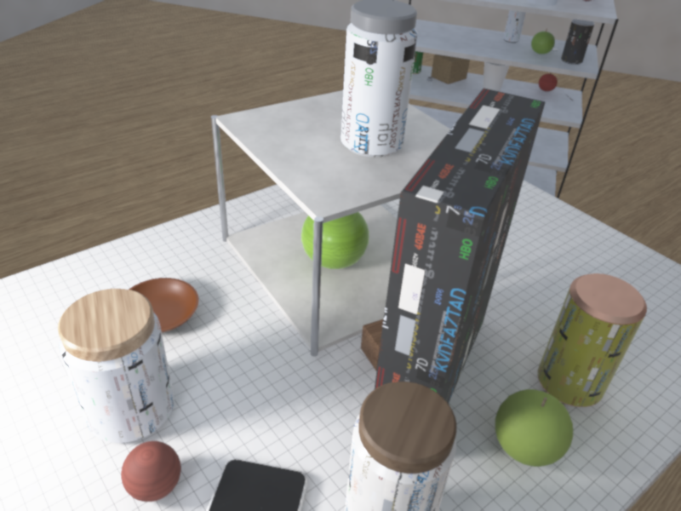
I need to know which of the jar at (117,364) and pixel (567,54) is farther from the camera.
Answer:
pixel (567,54)
Tell me which of the can at (590,338) and pixel (575,175) sits nearer to the lens.
Answer:
the can at (590,338)
depth check: pixel (158,427) vs the ball at (151,471), which is farther
Answer:
pixel (158,427)
Which one is farther, camera-wise: pixel (275,192) or pixel (90,358)?
Answer:
pixel (275,192)
Does pixel (105,324) fall at a range of less than 250 millimeters from the camera? (yes/no)
Answer:
no
Depth of pixel (399,100) from the viewer?
Answer:
557 millimeters
